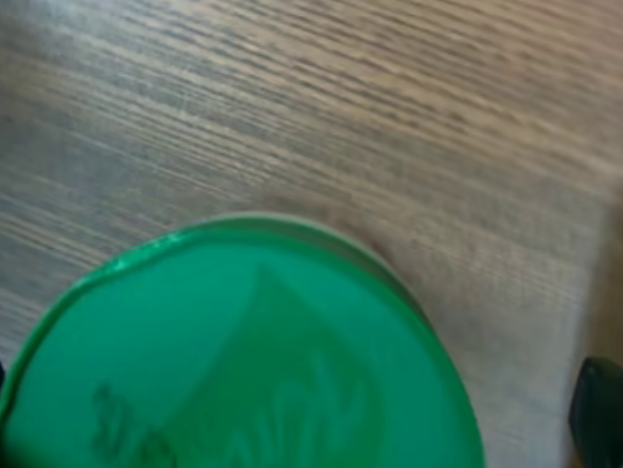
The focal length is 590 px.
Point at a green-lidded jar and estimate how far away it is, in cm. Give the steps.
Pixel: (234, 370)
Edge pixels: (19, 356), (447, 356)
Size in the image = 447 - 19 = 428 px
True size ≈ 5.6 cm
Depth = focal length · true size / size in the image = 590 · 5.6 / 428 = 7.7 cm
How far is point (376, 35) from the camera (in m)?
0.162
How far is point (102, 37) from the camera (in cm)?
16.8
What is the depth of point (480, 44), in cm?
15.9
